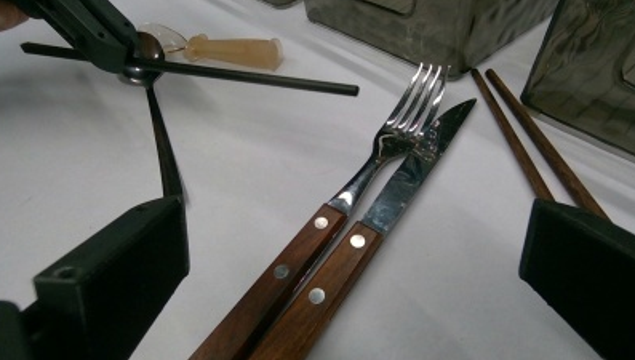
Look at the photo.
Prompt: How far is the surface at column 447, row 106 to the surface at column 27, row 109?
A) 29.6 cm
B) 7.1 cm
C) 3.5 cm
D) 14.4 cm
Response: A)

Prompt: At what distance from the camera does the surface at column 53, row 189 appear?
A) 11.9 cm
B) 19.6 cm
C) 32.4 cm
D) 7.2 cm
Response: B)

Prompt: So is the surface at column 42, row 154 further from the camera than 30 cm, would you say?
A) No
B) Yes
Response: A)

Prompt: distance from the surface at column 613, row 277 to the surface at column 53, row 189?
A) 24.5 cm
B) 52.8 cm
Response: A)

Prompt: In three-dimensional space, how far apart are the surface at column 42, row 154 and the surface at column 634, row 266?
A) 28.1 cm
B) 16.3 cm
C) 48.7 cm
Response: A)

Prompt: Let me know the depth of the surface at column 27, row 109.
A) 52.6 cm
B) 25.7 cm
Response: B)

